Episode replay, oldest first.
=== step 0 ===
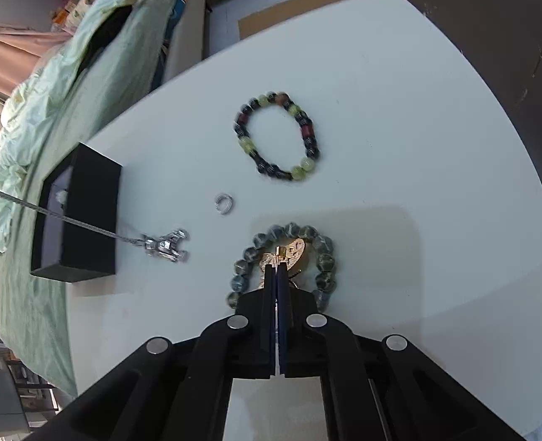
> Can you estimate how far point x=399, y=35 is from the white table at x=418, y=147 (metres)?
I'd say 0.105m.
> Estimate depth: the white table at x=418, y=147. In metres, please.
Somewhere near 0.125m.
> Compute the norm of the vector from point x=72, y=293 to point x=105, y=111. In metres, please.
That's roughly 0.327m.
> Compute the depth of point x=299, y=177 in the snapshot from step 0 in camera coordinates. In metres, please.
Looks like 0.151m.
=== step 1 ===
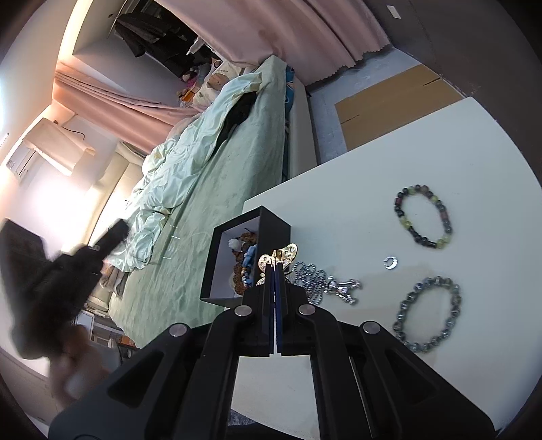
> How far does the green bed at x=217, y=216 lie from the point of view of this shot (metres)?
0.483m, roughly.
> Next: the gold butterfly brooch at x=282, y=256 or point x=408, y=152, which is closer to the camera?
It looks like the gold butterfly brooch at x=282, y=256 is nearer.
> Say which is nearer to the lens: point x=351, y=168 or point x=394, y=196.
Should be point x=394, y=196.
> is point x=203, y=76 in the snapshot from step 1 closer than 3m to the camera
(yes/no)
Yes.
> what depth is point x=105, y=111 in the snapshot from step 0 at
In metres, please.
Roughly 0.370m.
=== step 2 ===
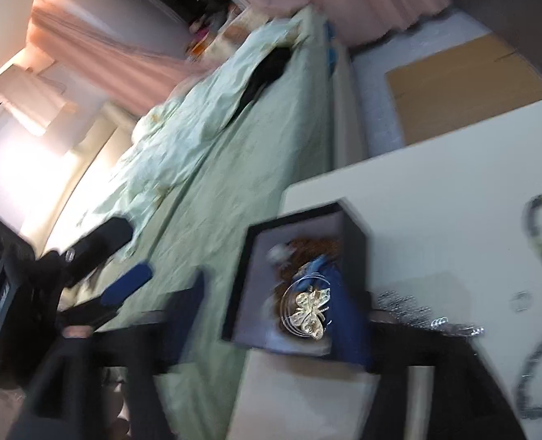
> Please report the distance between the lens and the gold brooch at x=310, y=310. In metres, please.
About 0.192m from the camera.
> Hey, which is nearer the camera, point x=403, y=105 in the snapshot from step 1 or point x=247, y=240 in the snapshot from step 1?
Point x=247, y=240 in the snapshot from step 1 sits closer.
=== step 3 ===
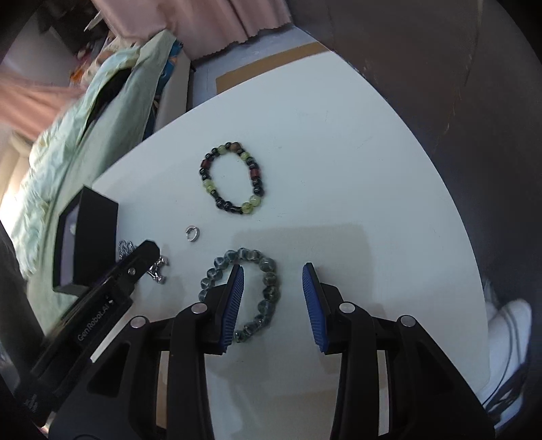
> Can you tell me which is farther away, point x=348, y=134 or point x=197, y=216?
I'd go with point x=197, y=216.
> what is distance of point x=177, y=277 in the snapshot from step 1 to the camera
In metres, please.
Depth: 0.489m.
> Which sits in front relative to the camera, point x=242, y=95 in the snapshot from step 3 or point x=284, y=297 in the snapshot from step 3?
Point x=284, y=297 in the snapshot from step 3.
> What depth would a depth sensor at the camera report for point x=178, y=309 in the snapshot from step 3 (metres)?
About 0.149m.
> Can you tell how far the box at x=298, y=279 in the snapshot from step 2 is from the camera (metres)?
Approximately 0.221m.
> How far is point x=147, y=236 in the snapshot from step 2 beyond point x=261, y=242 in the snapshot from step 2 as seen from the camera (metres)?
by 0.453m
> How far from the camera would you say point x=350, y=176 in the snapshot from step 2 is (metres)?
About 0.271m from the camera.
